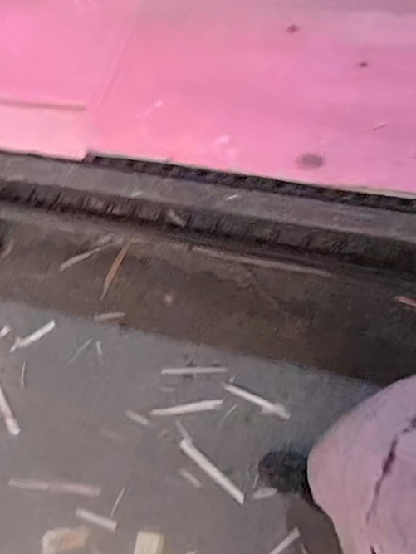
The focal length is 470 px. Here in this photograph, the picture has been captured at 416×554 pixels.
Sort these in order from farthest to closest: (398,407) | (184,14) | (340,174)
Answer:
(184,14), (340,174), (398,407)

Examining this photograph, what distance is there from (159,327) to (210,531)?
2.102ft

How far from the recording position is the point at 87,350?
5.366ft

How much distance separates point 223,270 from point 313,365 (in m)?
0.415

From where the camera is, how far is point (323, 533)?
139.0cm

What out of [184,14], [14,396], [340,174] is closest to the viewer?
[340,174]

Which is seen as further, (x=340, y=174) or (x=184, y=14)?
(x=184, y=14)

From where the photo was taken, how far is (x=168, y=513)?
4.693 ft

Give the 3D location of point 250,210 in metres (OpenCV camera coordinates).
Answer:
(0.086, -0.136, 0.963)

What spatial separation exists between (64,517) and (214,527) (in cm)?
45.2

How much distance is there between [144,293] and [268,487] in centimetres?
73.9

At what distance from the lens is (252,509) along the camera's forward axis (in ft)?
4.707

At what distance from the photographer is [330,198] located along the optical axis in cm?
92.1

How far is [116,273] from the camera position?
169.1 centimetres

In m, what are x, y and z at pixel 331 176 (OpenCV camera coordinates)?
(0.254, -0.207, 0.977)

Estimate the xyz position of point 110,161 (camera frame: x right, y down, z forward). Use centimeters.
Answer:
(-20.7, -24.6, 99.0)

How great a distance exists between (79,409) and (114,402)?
0.380ft

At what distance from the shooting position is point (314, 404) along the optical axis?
1.502 metres

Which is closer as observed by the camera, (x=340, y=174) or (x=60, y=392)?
(x=340, y=174)

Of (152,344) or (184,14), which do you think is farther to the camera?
(152,344)

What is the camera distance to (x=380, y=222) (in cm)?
91.5

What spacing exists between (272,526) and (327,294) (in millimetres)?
703

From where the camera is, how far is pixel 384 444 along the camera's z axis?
0.558 metres
